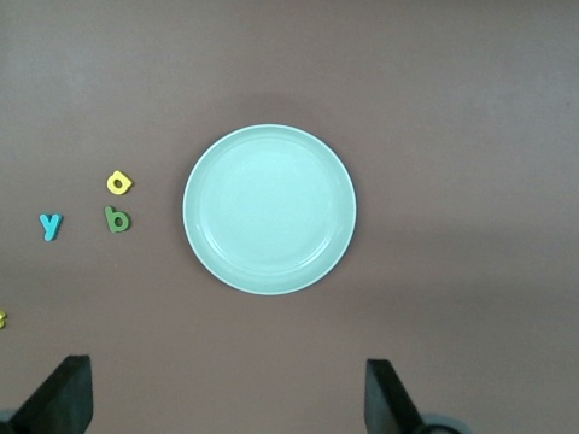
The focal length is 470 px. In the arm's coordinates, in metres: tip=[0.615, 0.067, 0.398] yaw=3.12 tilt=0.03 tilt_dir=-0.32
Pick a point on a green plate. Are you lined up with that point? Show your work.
Green plate: pixel (269, 209)
Going straight down, the gripper lands at: (259, 213)
Offset right in the image ≈ 0.012 m
Offset up in the image ≈ 0.005 m
Image right, in the arm's axes = (cos(yaw), sin(yaw)) = (cos(3.12), sin(3.12)) = (-1.000, 0.022)
Image up, in the arm's axes = (-sin(yaw), cos(yaw)) = (-0.022, -1.000)
Move = offset right × image right + offset up × image up = 0.012 × (-1.000, 0.022) + 0.005 × (-0.022, -1.000) = (-0.012, -0.005) m
Target = tip + move = (0.615, 0.067) + (-0.012, -0.005) = (0.603, 0.062) m
Length of the move = √((-0.012)² + (-0.005)²) = 0.013 m
Lined up (within 0.02 m)? 0.013 < 0.02, so yes
